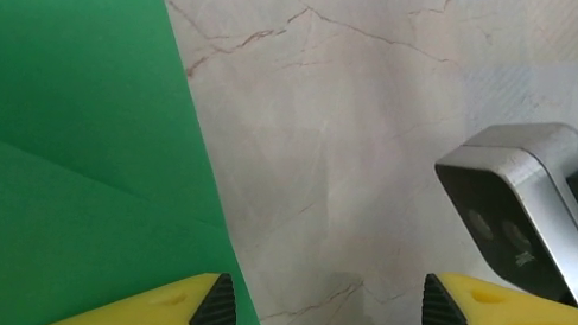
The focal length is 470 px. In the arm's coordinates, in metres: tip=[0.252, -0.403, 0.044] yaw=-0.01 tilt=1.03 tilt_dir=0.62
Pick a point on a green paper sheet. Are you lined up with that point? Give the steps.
Green paper sheet: at (86, 208)
Spot straight below the gripper: (235, 277)
Gap right in the picture: about -0.039 m
Gap up in the picture: about 0.020 m
Picture right, in the arm's axes = (cos(yaw), sin(yaw)) = (cos(-0.01), sin(-0.01)) = (1.000, -0.010)
Picture up, in the arm's axes = (-sin(yaw), cos(yaw)) = (0.010, 1.000)
Move = gap right * picture right + gap up * picture up = -0.039 * (1.000, -0.010) + 0.020 * (0.010, 1.000) = (-0.039, 0.020) m
New position = tip + move = (0.252, -0.403) + (-0.039, 0.020) = (0.213, -0.383) m
Length of the move = sqrt((-0.039)^2 + 0.020^2) = 0.044 m
Lined up (within 0.02 m)? 0.044 >= 0.02, so no
